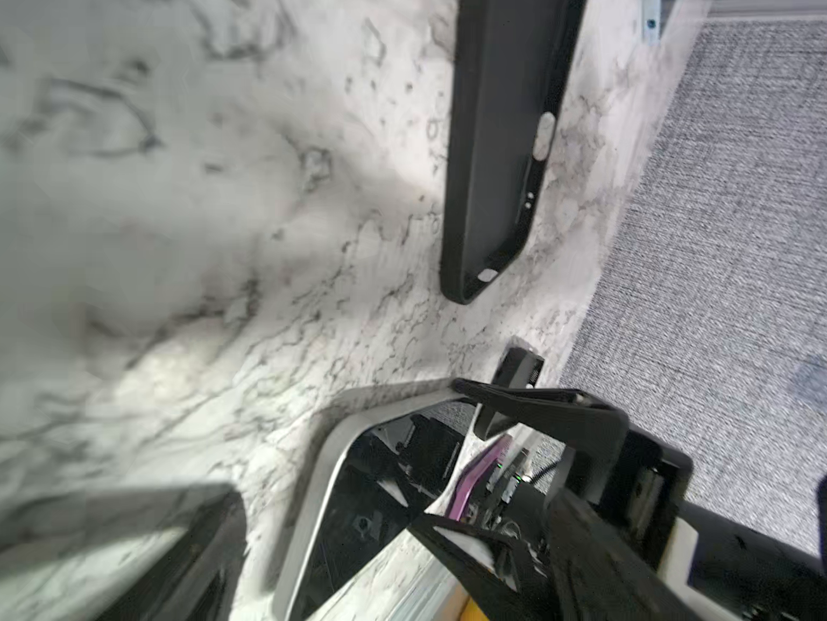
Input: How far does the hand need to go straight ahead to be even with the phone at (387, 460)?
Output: 4.0 cm from the fingertips.
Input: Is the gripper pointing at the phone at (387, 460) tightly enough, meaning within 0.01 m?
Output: Nope
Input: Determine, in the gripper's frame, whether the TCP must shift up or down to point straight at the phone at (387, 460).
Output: Move the gripper down.
